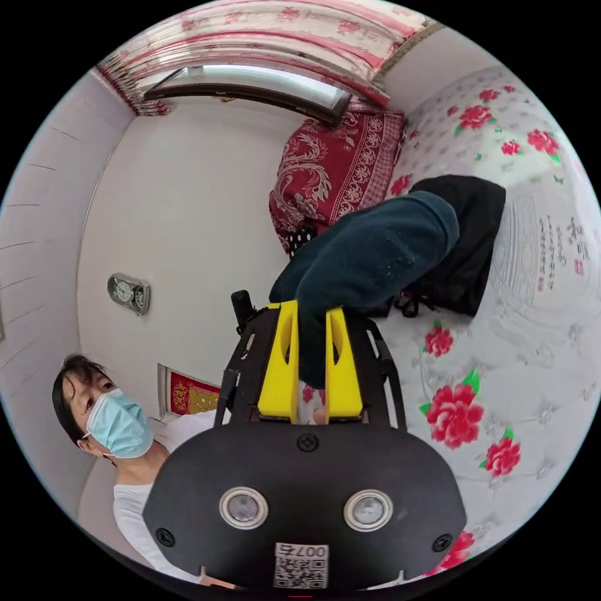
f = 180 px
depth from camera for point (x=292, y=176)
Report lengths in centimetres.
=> Estimated at 88.5 centimetres.
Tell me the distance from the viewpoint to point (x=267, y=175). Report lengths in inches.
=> 51.9 inches or so.
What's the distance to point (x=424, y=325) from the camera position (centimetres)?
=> Around 45.7 centimetres.
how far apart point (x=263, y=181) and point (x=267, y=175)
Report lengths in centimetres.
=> It's about 6.7 centimetres.
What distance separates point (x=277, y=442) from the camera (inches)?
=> The depth is 1.8 inches.
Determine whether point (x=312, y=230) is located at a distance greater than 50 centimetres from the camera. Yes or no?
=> Yes
